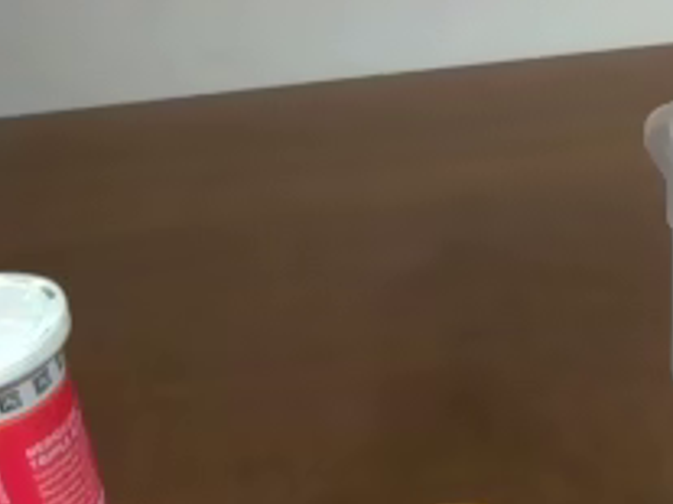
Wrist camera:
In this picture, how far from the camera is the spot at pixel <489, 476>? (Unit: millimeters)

about 343 millimeters

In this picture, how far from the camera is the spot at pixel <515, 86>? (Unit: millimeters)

about 598 millimeters

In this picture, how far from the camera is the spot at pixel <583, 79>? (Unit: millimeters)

about 593 millimeters

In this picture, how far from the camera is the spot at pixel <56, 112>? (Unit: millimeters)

about 633 millimeters

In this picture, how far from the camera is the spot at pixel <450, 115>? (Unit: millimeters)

about 573 millimeters

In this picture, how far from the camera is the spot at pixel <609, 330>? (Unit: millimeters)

about 400 millimeters

